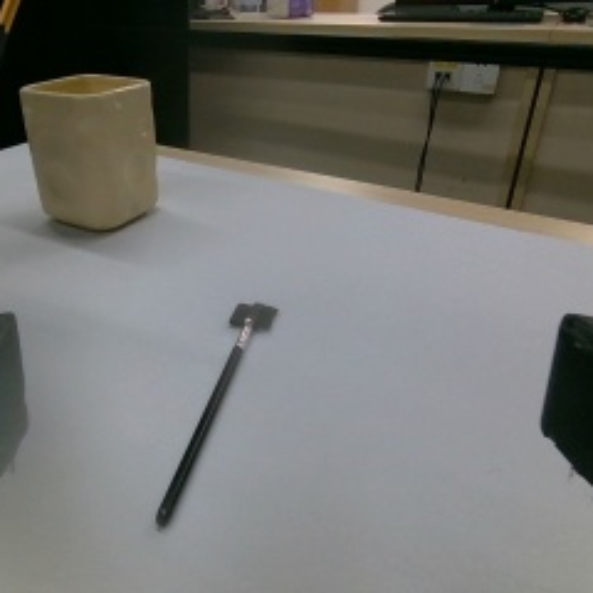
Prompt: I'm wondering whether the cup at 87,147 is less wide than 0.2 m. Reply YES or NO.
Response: YES

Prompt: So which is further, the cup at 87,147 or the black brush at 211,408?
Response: The cup is further.

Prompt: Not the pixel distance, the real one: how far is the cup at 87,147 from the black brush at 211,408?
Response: ~9.5 in

